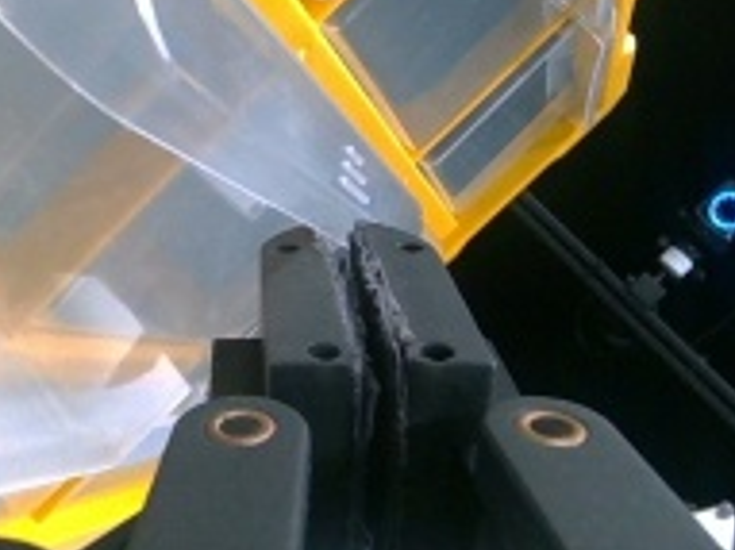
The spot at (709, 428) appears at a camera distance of 1.34 meters.
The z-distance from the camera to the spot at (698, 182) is 1.47 meters.
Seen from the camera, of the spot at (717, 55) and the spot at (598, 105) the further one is the spot at (717, 55).
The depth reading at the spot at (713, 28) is 1.47 meters.
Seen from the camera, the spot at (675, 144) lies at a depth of 1.47 meters.
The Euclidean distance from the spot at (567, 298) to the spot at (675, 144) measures 0.33 meters.
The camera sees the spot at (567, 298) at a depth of 1.42 meters.
